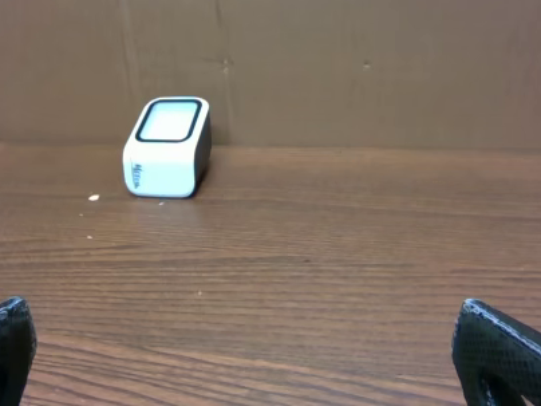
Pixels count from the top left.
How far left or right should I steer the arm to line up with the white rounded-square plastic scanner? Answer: 9 centimetres left, more or less.
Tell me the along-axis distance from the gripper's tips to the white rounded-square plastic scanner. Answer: 41 centimetres in the pointing direction.
